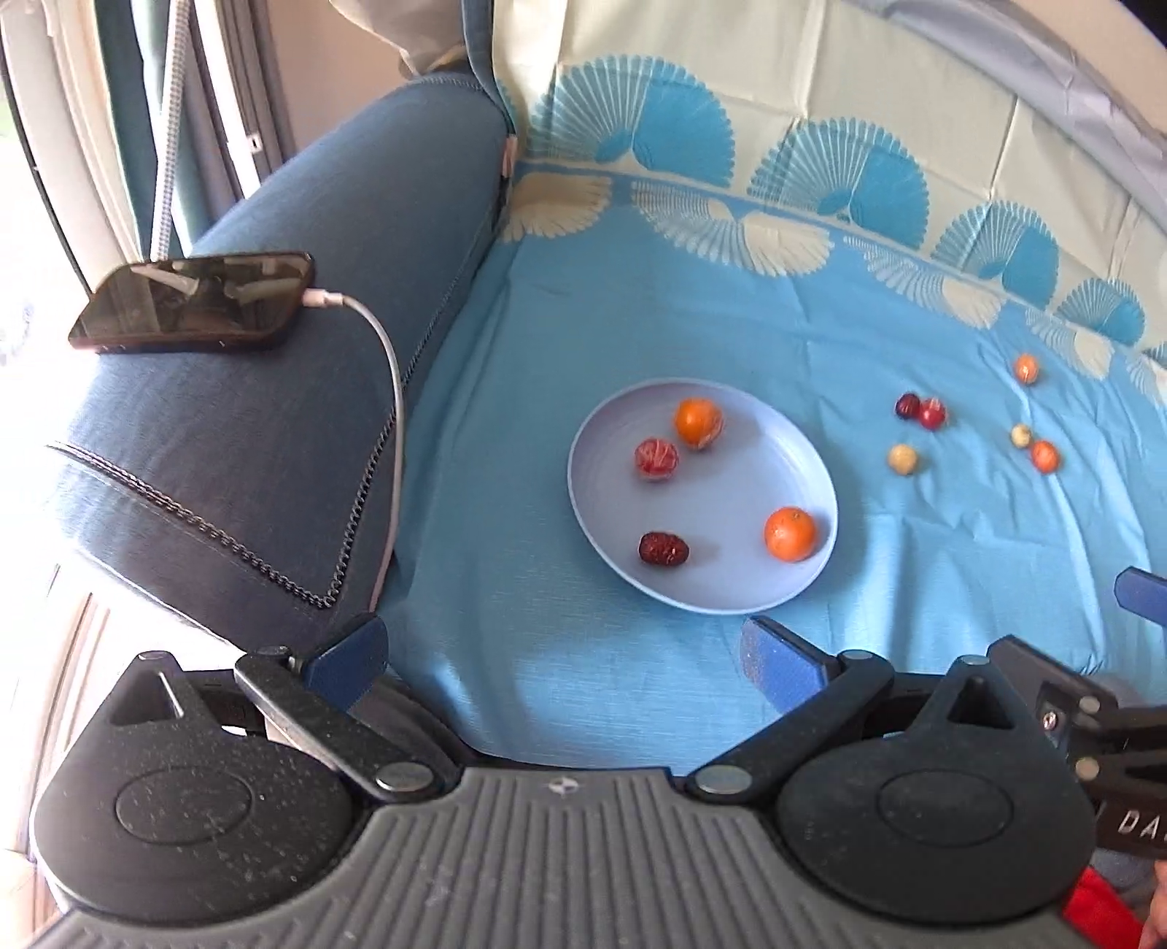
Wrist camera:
will need to grip the pale blue plate at pixel (719, 498), how wide is it
I'd say 20.0 centimeters.
I'd like to know which is nearer the camera: the red fruit at pixel (933, 413) or the phone at pixel (237, 301).
Looks like the phone.
What's the depth to the pale blue plate at pixel (719, 498)?
The camera is 39.2 centimeters from the pale blue plate at pixel (719, 498).
